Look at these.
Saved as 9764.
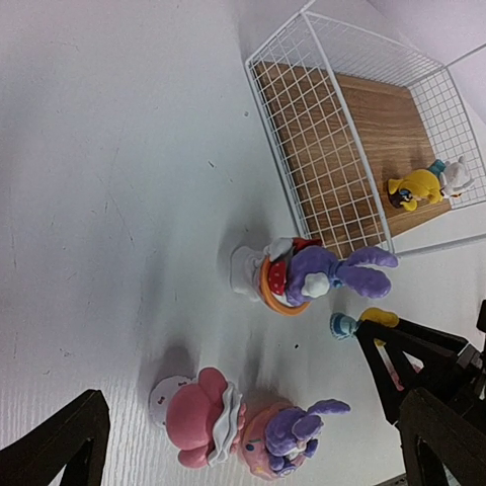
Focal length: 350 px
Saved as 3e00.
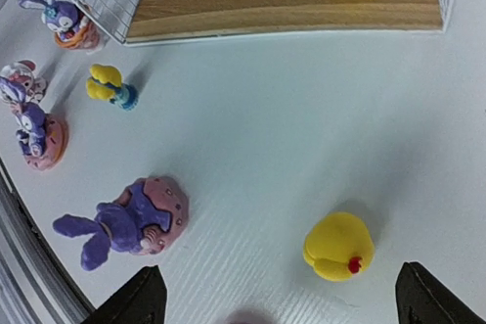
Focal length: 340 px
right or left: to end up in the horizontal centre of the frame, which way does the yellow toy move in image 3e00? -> left
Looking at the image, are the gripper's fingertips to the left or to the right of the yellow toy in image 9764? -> left
